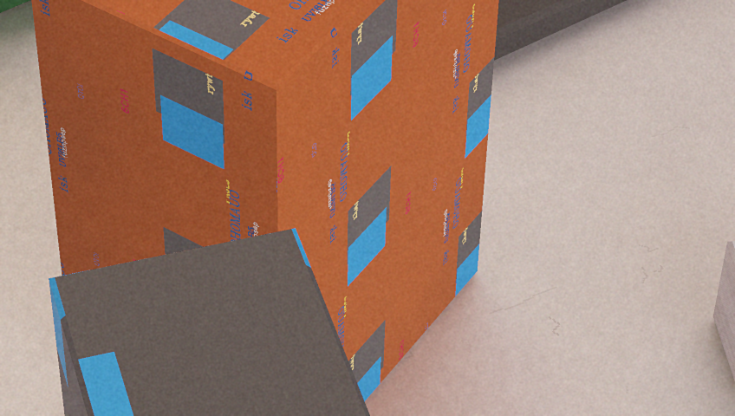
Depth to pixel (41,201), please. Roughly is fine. 0.63 meters
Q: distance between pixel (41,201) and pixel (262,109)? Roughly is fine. 0.18 meters
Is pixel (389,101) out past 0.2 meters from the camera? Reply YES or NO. YES
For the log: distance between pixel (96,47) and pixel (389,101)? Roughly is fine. 0.07 meters
